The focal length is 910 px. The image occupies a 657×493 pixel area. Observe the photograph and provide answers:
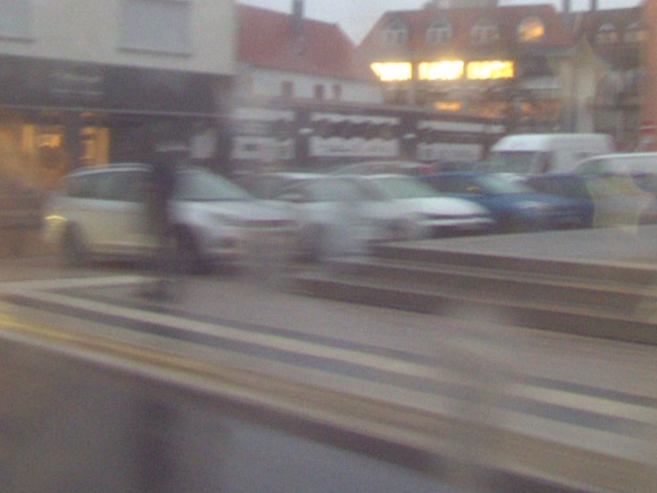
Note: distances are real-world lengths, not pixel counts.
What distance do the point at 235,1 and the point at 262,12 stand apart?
34506mm

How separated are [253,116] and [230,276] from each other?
927 inches

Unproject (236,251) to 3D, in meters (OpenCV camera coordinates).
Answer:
(-1.21, 0.04, 12.01)

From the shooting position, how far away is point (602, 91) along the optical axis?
2928 inches

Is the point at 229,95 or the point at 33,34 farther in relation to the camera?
the point at 229,95

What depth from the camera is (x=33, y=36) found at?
23679 millimetres

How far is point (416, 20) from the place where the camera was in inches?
3042

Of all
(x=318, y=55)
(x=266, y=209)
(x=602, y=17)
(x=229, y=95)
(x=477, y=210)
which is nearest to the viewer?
(x=266, y=209)

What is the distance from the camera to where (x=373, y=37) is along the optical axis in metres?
78.0

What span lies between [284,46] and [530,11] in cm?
2391

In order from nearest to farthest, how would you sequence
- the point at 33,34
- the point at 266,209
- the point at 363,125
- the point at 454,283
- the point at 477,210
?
the point at 454,283 → the point at 266,209 → the point at 477,210 → the point at 33,34 → the point at 363,125

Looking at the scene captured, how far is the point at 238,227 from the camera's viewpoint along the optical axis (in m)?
12.1

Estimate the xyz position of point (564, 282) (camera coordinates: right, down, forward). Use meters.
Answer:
(2.18, 0.31, 8.51)

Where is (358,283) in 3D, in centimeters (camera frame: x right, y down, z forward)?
(32, 37, 969)

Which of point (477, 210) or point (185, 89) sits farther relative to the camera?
point (185, 89)

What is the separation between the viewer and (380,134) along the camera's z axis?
4118cm

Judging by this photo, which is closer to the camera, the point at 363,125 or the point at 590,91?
the point at 363,125

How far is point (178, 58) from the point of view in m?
26.6

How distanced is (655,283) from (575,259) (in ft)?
2.53

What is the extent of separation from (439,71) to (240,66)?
47393mm

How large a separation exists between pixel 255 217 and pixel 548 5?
219 ft

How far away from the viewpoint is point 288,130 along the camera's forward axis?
36.4m

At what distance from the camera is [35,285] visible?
10.0m
